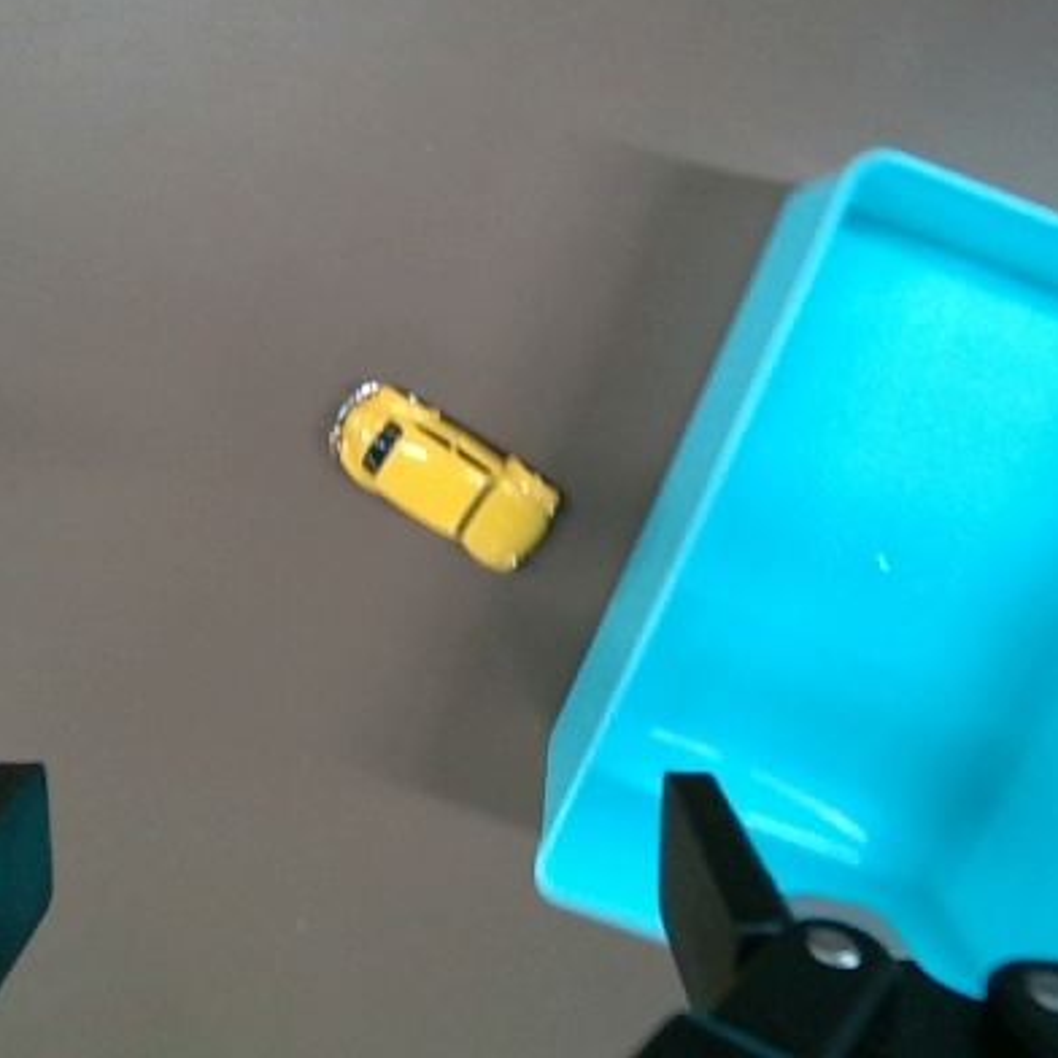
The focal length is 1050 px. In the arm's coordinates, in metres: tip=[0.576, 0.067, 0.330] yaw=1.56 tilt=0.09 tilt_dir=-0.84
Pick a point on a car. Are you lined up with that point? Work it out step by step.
Car: pixel (446, 481)
Spot straight below the gripper: (445, 430)
Error right in the picture: about 0.001 m
Error up in the picture: about -0.021 m
Picture right, in the arm's axes = (cos(yaw), sin(yaw)) = (cos(1.56), sin(1.56)) = (0.011, 1.000)
Picture up, in the arm's axes = (-sin(yaw), cos(yaw)) = (-1.000, 0.011)
Move = error right * picture right + error up * picture up = 0.001 * (0.011, 1.000) + (-0.021) * (-1.000, 0.011) = (0.021, 0.001) m
Goal = tip + move = (0.576, 0.067) + (0.021, 0.001) = (0.597, 0.068) m
Length of the move = sqrt(0.021^2 + 0.001^2) = 0.021 m
Lined up (within 0.02 m)? 0.021 >= 0.02, so no
